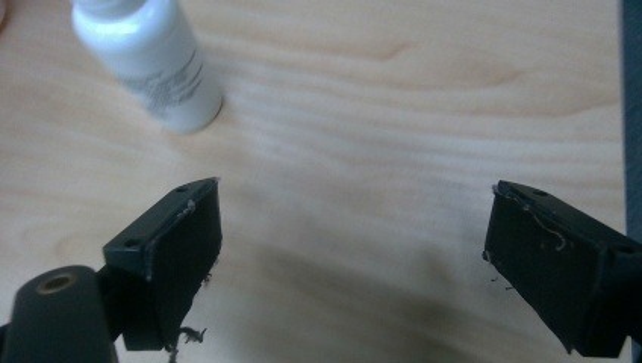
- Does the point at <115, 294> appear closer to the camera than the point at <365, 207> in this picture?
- Yes.
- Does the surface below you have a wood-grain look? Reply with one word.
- Yes
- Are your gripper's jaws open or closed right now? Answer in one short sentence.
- The jaws are open.
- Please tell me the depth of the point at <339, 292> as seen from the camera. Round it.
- 12 cm.
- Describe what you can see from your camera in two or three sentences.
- I'm looking down at a pale surface with a wood-grain pattern, with my two black gripper fingers reaching in from the lower left and right. A white bottle with dark printing on it is near the upper left, and a dark strip runs along the right edge. Nothing is held between the fingers.
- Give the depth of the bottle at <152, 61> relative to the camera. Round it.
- 10 cm.
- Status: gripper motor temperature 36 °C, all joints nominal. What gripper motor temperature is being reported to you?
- 36 °C
